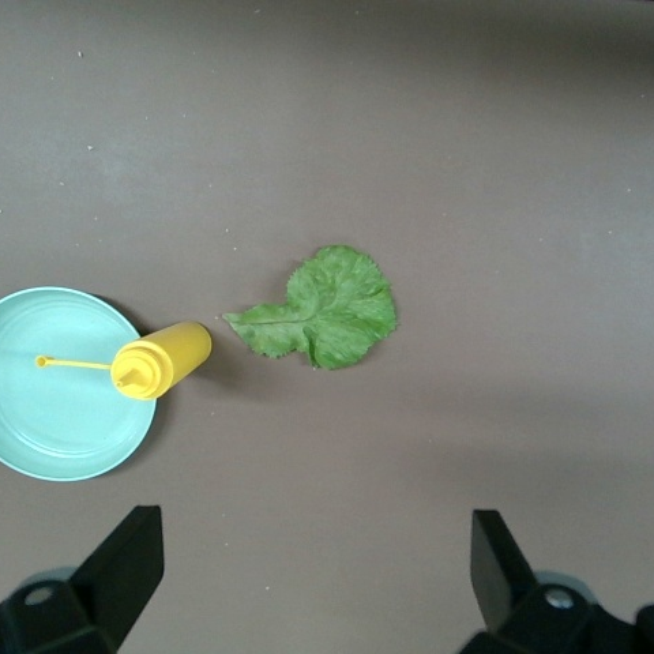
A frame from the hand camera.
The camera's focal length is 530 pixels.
Q1. Listing the yellow squeeze bottle seen at (154,361) and the green lettuce leaf by position from left to right, someone accidentally reversed the order. Which ended up last, the green lettuce leaf or the yellow squeeze bottle seen at (154,361)?
A1. The yellow squeeze bottle.

Q2. Is the x-value of the yellow squeeze bottle seen at (154,361) larger than that of the green lettuce leaf in the image?
A2. No.

